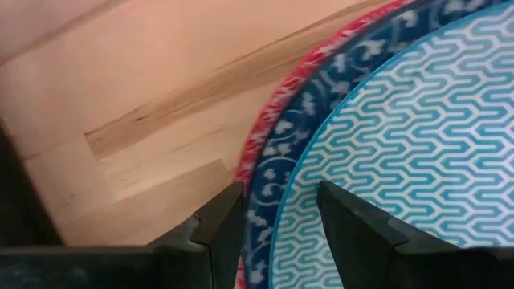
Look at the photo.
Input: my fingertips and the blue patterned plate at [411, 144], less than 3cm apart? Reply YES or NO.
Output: NO
